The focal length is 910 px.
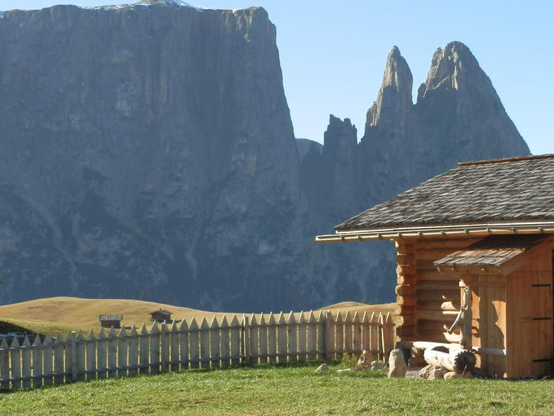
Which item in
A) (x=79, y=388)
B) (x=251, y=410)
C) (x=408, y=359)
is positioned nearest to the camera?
(x=251, y=410)

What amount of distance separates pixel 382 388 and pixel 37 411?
5.91m

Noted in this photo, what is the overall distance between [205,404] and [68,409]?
7.28 ft

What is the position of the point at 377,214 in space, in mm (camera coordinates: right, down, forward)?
(2424, 159, 21955)

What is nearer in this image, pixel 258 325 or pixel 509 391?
pixel 509 391

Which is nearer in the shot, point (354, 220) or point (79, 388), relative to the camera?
point (79, 388)

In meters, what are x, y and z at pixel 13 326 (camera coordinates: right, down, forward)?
(-11.32, 5.10, 38.72)

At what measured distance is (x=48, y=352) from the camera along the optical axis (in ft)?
60.9

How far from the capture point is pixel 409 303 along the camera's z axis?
2071 centimetres

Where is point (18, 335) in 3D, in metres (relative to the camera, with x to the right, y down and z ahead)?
(-10.15, 5.00, 35.41)

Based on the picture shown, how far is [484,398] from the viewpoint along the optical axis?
14.0 meters

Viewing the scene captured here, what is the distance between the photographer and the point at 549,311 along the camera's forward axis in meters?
18.1

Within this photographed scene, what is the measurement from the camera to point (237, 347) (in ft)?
70.9

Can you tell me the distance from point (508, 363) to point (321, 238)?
20.0ft

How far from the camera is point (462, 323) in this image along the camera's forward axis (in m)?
18.3

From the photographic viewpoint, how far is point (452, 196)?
21555mm

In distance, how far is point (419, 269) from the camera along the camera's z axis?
2088 centimetres

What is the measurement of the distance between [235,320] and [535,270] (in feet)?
24.6

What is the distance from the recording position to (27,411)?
14533 mm

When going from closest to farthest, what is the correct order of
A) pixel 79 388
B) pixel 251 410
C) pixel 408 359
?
pixel 251 410
pixel 79 388
pixel 408 359

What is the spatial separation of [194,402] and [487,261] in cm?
634

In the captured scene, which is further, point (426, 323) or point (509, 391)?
point (426, 323)

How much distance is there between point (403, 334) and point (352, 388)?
4.95 m
